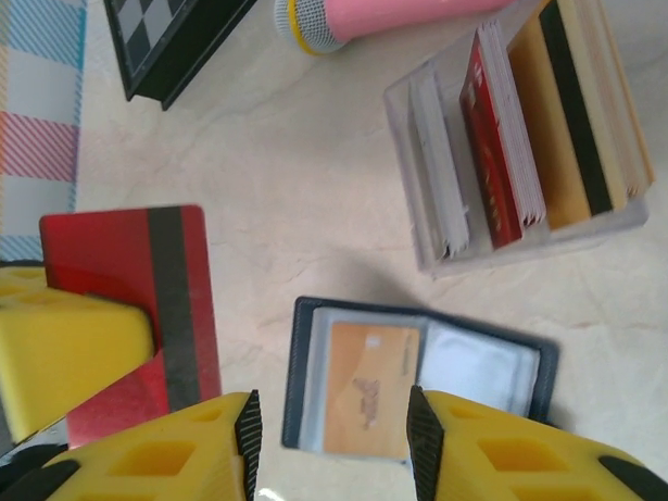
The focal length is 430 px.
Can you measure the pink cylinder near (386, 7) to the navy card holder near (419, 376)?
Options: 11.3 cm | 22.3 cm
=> 22.3 cm
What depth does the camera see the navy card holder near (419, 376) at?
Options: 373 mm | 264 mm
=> 264 mm
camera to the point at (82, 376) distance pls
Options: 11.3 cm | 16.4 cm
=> 11.3 cm
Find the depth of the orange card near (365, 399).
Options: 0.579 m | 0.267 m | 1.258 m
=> 0.267 m
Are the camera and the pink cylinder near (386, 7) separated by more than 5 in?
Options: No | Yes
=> Yes
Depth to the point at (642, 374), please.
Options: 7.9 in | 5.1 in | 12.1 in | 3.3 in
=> 7.9 in
